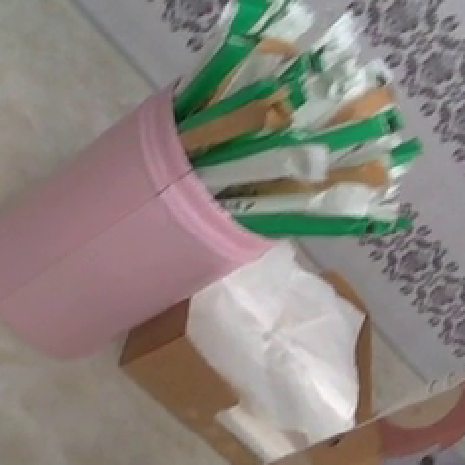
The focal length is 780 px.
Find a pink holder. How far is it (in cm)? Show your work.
Position in the image: (89, 253)
Edge pixels: (62, 170), (158, 312)
Apparent size = √((158 − 62)² + (312 − 170)²) = 171 px
Physical size ≈ 9.4 cm
Depth = focal length × physical size / apparent size = 780 × 9.4 / 171 = 42.9 cm
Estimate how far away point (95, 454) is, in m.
0.459
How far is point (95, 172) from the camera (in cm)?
39.9
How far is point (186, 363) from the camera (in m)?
0.490
